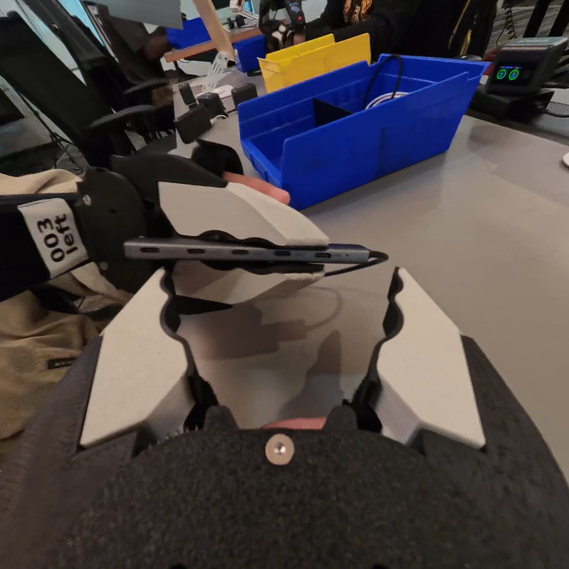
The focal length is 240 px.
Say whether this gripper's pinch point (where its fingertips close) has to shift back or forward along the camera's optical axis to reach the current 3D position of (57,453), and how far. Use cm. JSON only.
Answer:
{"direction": "back", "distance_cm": 10.0}

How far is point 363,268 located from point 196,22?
2049mm

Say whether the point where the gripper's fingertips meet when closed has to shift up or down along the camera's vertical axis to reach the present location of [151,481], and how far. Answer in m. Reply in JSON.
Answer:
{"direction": "down", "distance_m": 0.052}

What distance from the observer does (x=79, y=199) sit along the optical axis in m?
0.14

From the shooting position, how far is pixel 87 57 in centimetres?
129.6

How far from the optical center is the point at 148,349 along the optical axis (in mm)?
77

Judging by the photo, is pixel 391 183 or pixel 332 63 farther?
pixel 332 63

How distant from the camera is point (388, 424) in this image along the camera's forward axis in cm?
6.8

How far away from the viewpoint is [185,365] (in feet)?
0.23

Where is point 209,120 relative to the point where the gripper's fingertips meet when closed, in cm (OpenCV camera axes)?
(-22.7, -48.6, 57.6)

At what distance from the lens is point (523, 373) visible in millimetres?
172

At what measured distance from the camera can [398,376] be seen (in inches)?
2.69

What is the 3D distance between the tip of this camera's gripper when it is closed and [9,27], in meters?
1.53

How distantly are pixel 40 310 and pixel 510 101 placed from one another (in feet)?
2.38

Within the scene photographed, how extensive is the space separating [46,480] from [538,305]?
30.3 centimetres

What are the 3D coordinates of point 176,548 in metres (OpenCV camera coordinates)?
(-0.017, 0.042, 0.038)

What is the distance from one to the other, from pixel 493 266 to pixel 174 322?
284 millimetres

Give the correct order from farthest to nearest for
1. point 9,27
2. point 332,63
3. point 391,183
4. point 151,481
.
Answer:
point 9,27 → point 332,63 → point 391,183 → point 151,481

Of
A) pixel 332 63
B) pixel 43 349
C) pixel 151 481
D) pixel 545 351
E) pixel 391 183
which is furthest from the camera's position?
pixel 332 63

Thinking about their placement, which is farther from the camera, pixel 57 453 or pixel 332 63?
pixel 332 63

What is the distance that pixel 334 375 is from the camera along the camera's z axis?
0.645 feet

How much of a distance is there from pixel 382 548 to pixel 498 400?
4.9 cm

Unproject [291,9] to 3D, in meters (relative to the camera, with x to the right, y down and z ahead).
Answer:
(0.025, -0.951, 0.825)

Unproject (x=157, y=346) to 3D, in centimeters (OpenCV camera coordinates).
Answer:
(-4.1, 2.0, 7.8)

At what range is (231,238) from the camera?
127 millimetres

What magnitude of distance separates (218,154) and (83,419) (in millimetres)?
130

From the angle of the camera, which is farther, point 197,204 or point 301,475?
point 197,204
